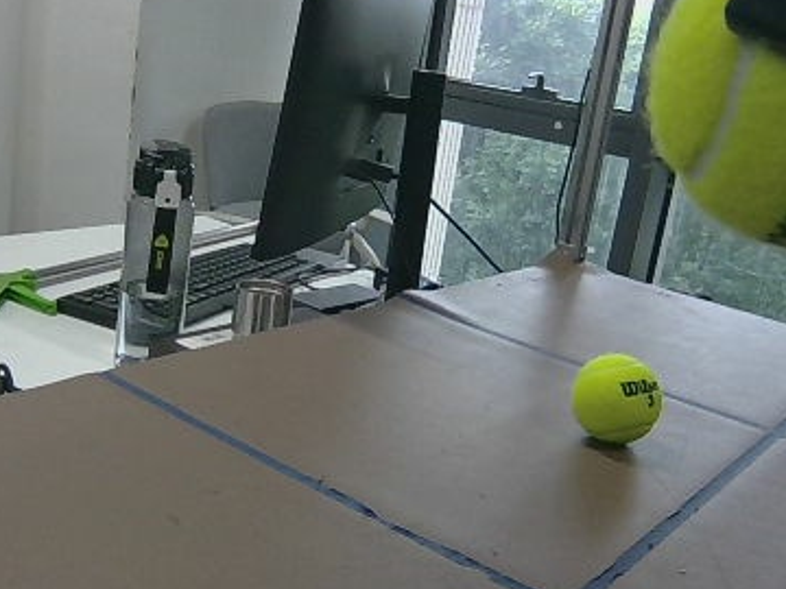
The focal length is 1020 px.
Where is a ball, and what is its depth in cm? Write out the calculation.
Pixel: (621, 400)
Edges: (573, 399), (662, 399)
Span in pixels = 662 - 573 = 89 px
Actual span ~ 6.5 cm
Distance = focal length * actual span / span in pixels = 1020 * 6.5 / 89 = 74.5 cm
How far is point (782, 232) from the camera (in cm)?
19.3
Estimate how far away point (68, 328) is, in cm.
115.8
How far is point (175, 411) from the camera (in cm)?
72.8
